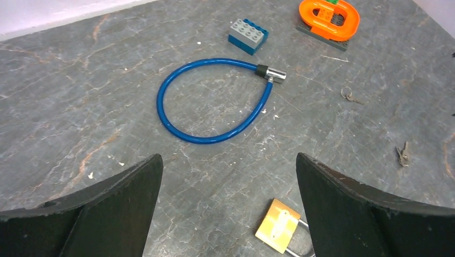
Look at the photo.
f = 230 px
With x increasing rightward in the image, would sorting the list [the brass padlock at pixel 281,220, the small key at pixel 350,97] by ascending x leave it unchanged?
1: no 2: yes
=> 2: yes
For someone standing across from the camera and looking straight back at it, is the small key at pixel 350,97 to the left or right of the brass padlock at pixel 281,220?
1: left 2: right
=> 1: left
